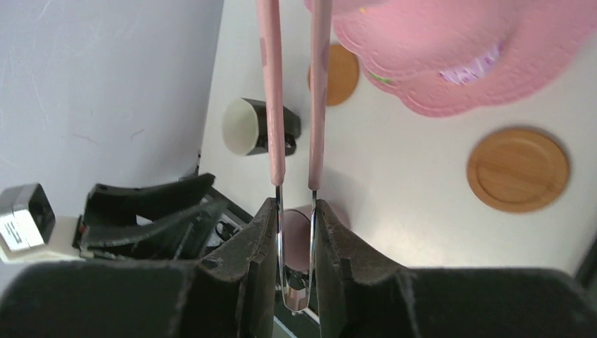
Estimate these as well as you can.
Camera-to-spot at (259, 117) range?
=> 0.418 meters
How far into the scene is the spot at (339, 66), counting from the camera?
=> 0.443 meters
i need the depth for the spot at (342, 78)
=> 0.442 meters
the spot at (296, 148) vs the spot at (558, 249), which is further away
=> the spot at (296, 148)
Depth of the spot at (44, 46) from the viewer?
=> 0.497 meters
Could you estimate how far the spot at (531, 136) is from the camera?
=> 0.304 meters
